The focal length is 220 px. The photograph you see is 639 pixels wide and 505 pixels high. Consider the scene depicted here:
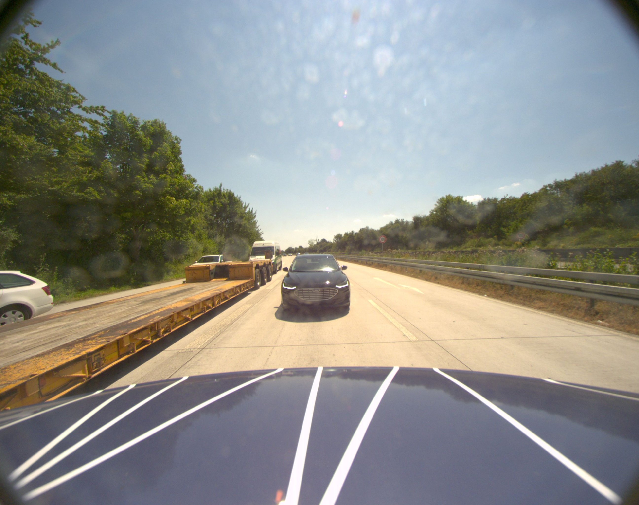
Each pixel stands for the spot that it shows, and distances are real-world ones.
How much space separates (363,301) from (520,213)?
28577mm

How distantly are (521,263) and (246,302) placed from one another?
9472mm

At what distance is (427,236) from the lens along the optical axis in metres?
45.3

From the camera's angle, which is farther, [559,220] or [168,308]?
[559,220]

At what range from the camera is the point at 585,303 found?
15.5 feet

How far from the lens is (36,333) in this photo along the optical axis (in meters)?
3.74

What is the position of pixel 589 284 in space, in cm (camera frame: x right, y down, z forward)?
(583, 63, 487)

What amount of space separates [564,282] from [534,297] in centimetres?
118

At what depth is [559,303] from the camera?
223 inches

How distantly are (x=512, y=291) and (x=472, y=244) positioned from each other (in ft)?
89.1

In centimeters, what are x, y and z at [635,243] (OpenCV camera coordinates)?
(2050, -77, 1461)

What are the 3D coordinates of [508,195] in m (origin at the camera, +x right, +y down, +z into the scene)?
(24.42, -7.75, 29.10)

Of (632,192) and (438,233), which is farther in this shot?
(438,233)

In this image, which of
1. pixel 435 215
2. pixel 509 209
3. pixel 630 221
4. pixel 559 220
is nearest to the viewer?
pixel 630 221

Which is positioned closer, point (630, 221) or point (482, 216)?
point (630, 221)

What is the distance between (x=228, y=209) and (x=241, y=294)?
3119 cm

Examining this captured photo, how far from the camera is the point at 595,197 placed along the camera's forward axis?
18.7 m

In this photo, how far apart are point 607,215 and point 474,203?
796 inches

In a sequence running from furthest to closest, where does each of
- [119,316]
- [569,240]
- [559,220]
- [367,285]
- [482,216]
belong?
[482,216] → [559,220] → [569,240] → [367,285] → [119,316]

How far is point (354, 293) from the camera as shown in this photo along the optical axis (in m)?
8.69

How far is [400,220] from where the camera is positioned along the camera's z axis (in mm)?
60187

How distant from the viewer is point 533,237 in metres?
22.8

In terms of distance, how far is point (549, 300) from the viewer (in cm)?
597
